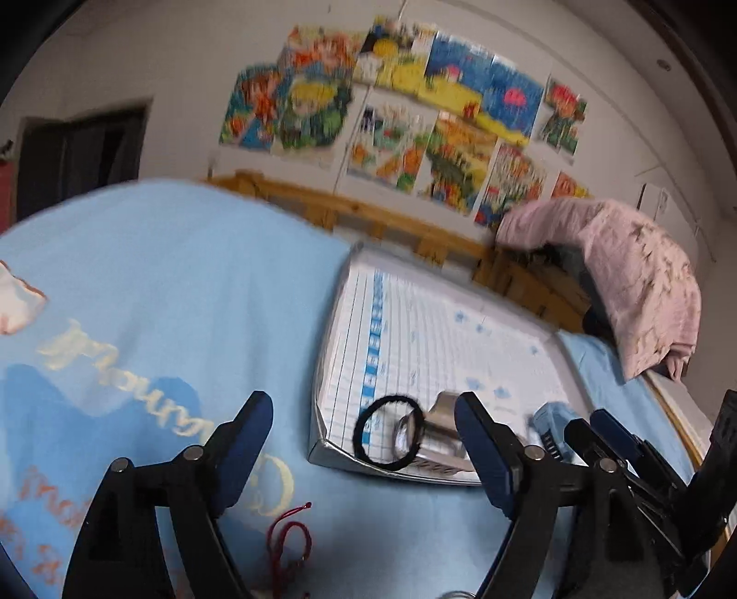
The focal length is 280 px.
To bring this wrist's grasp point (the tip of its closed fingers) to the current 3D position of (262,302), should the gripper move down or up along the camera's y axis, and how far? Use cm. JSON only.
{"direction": "up", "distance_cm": 4.9}

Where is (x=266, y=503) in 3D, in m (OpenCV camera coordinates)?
(-0.054, 0.100, 0.126)

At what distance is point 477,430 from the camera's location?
88 mm

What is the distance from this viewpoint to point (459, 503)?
6.50 inches

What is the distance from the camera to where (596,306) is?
48.9cm

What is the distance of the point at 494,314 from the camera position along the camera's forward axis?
36.6 centimetres

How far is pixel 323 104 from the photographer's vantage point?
806 millimetres

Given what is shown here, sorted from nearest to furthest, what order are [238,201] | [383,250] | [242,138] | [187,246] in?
[187,246] < [238,201] < [383,250] < [242,138]

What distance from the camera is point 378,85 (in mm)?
763

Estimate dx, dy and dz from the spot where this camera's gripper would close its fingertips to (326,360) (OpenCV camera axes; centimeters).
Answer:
(-2.7, -0.8, 6.8)

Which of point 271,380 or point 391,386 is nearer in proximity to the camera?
point 271,380

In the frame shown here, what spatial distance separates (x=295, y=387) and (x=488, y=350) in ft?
0.75

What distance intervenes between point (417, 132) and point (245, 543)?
112.8 centimetres

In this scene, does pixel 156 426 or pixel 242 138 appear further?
pixel 242 138

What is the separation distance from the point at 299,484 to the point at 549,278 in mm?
910

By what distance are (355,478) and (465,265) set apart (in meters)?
1.06

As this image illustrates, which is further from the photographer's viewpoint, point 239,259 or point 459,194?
point 459,194

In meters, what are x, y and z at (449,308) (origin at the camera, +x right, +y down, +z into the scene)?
(0.102, -0.015, 0.333)

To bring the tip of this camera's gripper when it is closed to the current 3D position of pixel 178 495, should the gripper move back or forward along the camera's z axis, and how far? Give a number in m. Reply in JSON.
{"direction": "back", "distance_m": 0.081}

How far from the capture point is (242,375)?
0.16 m

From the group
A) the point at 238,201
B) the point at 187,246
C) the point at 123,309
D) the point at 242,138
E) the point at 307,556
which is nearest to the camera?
the point at 307,556

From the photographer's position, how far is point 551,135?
2.608 ft

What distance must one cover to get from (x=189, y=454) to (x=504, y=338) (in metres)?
0.37

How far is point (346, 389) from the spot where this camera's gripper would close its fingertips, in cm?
7.6

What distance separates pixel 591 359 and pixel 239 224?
1.838ft

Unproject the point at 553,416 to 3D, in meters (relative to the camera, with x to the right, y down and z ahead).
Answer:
(0.185, 0.093, 0.222)

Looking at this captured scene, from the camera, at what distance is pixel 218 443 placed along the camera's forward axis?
0.07 metres
